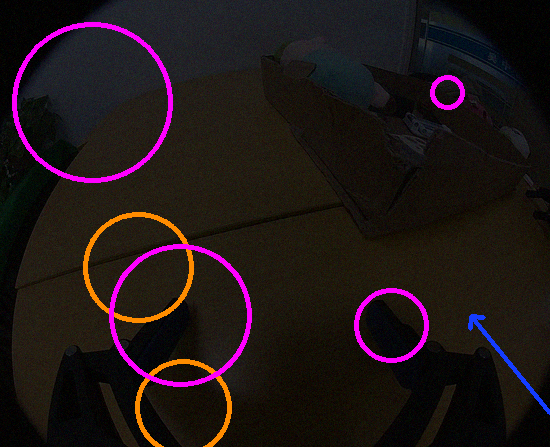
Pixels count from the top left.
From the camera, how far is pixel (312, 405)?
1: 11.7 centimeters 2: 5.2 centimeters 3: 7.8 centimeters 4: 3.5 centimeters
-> 3
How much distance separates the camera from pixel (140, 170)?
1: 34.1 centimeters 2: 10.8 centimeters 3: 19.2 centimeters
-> 3
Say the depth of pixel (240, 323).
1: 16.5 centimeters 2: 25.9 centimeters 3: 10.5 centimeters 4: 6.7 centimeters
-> 3
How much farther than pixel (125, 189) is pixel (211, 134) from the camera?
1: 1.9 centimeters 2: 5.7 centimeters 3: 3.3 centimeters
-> 2
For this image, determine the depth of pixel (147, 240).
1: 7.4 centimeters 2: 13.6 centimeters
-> 2
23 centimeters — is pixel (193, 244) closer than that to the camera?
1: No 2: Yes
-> 2
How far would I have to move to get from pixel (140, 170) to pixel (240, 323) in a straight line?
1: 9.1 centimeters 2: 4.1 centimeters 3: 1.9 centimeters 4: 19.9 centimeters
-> 4
